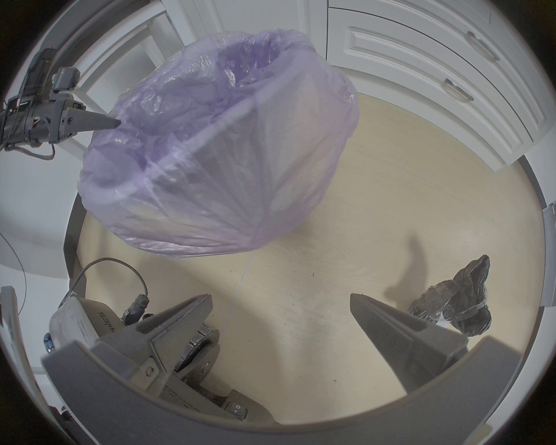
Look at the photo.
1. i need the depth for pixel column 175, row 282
284 mm
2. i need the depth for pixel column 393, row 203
267 mm
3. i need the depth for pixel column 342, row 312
231 mm
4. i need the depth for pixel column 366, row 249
255 mm
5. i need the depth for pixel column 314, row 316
237 mm
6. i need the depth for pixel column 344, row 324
225 mm
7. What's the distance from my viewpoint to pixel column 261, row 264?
276 mm
